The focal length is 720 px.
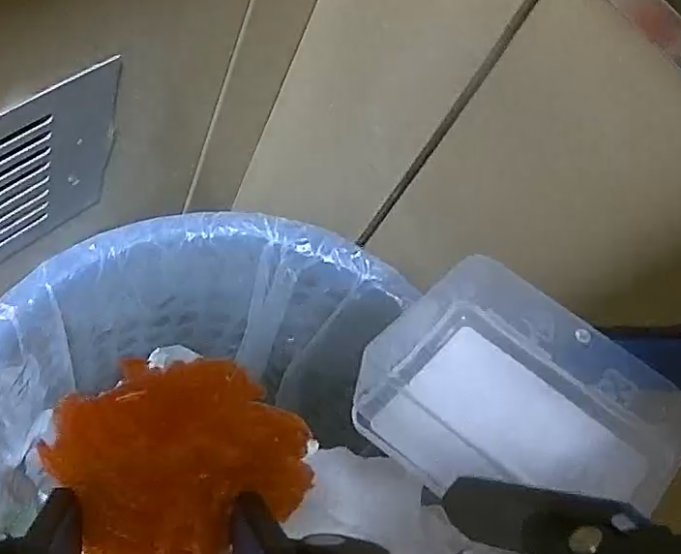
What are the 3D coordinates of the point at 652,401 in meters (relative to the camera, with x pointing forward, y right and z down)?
(0.187, 0.089, 0.032)

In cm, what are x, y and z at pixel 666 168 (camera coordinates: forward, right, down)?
(22.2, 11.1, -3.7)

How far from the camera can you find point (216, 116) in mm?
296

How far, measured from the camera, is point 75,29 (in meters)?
0.181

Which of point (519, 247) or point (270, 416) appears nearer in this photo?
point (270, 416)

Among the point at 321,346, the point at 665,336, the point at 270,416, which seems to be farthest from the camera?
the point at 321,346

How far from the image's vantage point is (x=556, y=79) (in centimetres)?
23.5

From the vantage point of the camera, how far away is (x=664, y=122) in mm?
214

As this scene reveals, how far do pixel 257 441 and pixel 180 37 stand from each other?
141 mm

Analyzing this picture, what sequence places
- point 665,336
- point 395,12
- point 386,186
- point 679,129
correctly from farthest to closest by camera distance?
point 386,186
point 395,12
point 679,129
point 665,336

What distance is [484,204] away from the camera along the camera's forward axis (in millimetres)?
289

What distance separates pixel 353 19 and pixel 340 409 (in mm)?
198

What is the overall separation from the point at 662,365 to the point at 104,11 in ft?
0.598

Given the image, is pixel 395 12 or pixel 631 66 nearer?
pixel 631 66

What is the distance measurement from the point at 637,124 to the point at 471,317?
0.087 meters

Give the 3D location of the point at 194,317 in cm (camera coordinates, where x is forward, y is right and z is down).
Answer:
(35.2, -7.2, 2.0)

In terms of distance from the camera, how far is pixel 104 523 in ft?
0.437

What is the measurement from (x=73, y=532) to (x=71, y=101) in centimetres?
13.4

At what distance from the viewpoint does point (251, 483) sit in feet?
0.474

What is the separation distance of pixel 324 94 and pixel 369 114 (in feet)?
0.079

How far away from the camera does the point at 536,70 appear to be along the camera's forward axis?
23.8 cm

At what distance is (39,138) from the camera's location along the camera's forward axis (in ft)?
0.674
